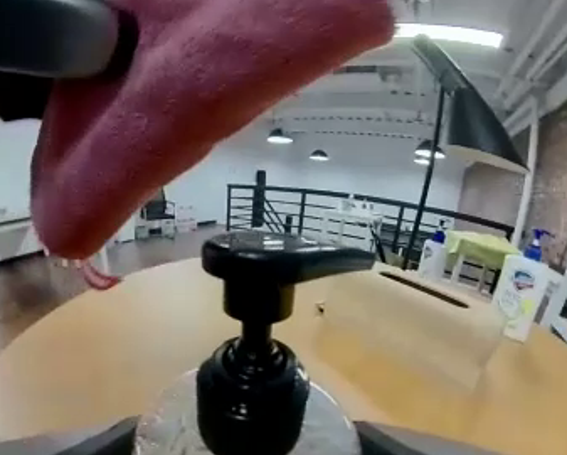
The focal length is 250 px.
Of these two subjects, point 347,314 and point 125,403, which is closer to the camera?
point 125,403

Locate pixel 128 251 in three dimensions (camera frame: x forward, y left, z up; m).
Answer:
(3.099, 2.098, -0.249)

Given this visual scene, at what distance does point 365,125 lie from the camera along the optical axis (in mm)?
4933

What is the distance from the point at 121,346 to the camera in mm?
244

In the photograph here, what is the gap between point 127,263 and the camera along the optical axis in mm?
2683

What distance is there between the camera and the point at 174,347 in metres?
0.258

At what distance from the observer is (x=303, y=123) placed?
5376mm

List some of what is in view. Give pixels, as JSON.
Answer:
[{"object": "cloth", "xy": [202, 61]}]

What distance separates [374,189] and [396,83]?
2138 millimetres

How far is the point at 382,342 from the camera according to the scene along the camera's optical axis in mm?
289

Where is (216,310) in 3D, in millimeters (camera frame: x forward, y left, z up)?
(362, 102, -124)

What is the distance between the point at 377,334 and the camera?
0.978ft

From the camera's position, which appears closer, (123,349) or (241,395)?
(241,395)

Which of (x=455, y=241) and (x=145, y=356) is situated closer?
(x=145, y=356)

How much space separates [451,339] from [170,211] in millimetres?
4352

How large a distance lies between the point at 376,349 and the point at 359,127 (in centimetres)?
531.8

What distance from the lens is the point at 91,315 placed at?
0.969ft

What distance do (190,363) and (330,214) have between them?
271.5 centimetres
